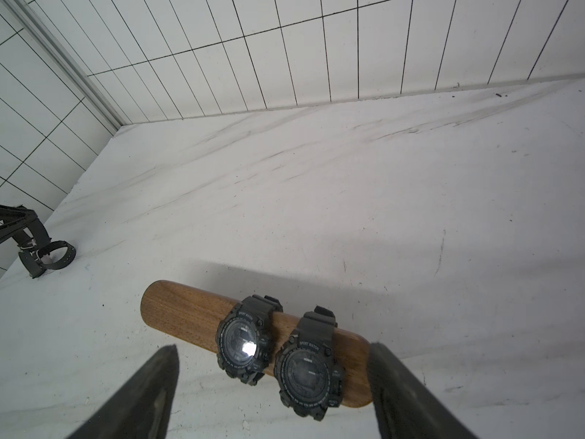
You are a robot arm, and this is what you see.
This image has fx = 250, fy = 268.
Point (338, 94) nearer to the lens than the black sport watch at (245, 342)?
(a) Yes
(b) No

(b)

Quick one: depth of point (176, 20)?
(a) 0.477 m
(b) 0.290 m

(a)

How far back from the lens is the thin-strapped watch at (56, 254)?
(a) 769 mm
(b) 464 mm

(b)

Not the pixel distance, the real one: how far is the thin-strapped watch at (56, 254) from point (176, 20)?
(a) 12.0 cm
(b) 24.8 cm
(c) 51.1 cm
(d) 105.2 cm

(c)

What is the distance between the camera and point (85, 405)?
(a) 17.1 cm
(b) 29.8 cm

(b)

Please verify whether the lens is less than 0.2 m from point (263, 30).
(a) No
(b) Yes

(a)

